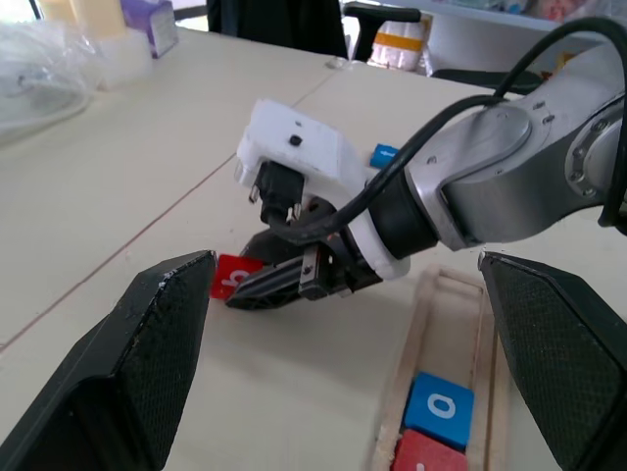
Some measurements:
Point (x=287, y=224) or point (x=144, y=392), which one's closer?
point (x=144, y=392)
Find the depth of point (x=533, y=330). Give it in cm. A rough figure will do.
8
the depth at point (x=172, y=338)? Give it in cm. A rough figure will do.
7
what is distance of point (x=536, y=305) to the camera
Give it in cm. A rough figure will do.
8
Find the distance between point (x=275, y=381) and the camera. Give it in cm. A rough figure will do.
20
